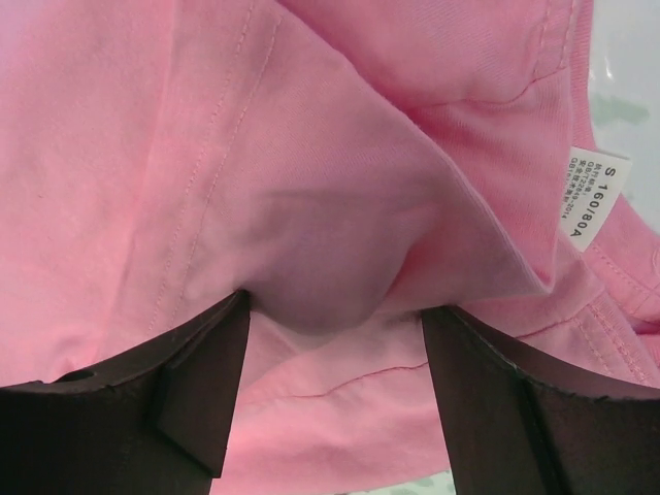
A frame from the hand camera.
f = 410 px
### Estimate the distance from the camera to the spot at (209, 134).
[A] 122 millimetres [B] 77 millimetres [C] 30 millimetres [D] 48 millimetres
[A] 122 millimetres

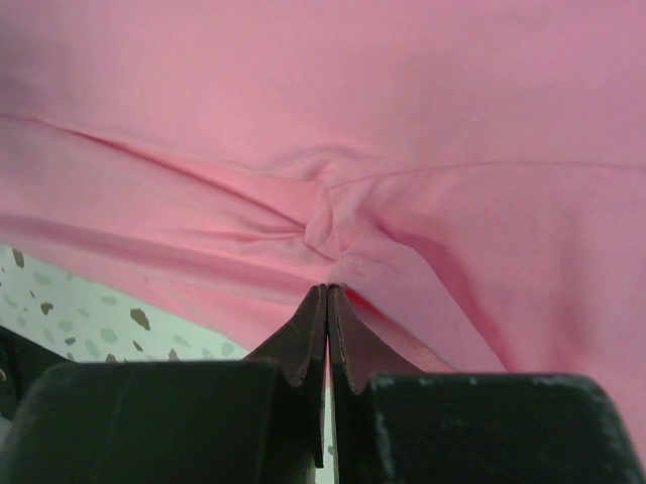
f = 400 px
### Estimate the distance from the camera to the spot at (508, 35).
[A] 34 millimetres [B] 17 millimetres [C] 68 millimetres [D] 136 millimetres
[D] 136 millimetres

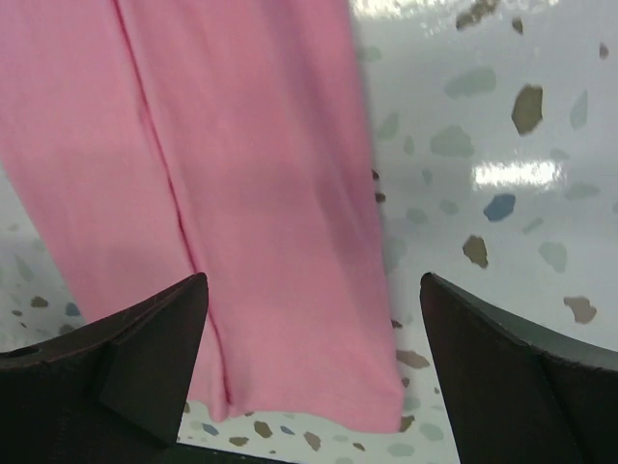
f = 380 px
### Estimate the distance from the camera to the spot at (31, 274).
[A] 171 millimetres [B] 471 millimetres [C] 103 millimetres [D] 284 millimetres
[D] 284 millimetres

